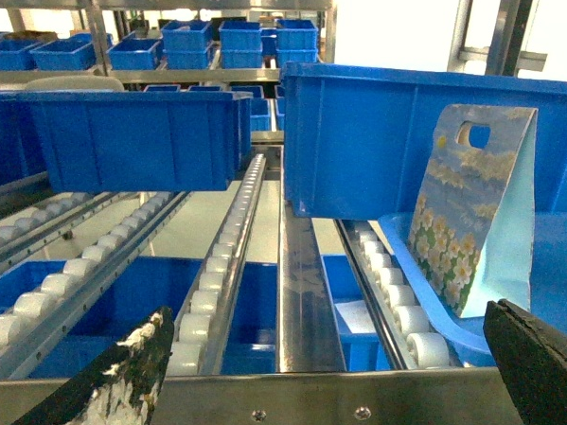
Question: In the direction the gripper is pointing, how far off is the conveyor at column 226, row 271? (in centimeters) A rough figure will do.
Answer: It's 24 cm.

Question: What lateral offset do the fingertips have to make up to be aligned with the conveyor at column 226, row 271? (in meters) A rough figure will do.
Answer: It comes to 0.08 m to the left.

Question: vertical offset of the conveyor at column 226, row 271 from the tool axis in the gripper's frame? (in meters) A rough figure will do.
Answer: Move the gripper 0.16 m down.

